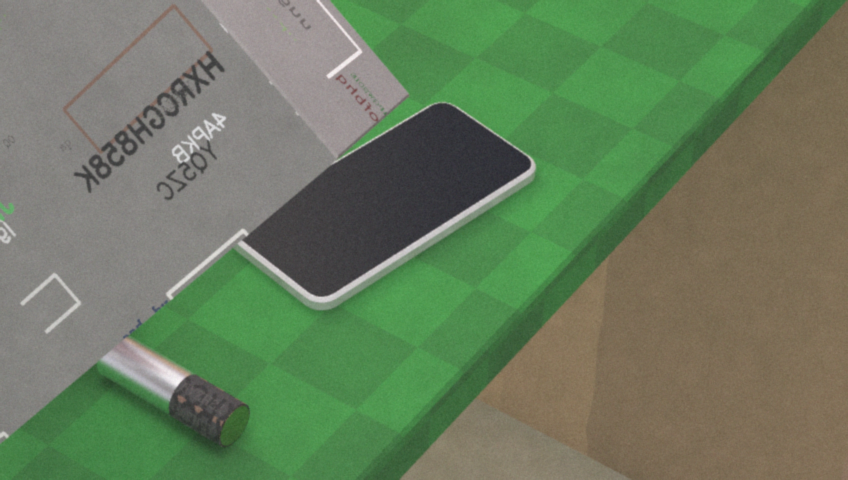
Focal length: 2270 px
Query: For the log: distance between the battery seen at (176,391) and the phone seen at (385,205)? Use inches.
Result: Approximately 6.3 in.
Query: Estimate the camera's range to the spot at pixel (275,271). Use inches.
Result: Maybe 41.2 in.
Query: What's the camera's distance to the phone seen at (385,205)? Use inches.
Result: It's about 42.5 in away.
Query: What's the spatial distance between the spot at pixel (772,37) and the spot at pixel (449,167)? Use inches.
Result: About 8.2 in, straight-line.
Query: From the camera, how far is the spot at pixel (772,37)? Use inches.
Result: I'd say 47.1 in.
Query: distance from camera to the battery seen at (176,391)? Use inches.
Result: 38.4 in, roughly.
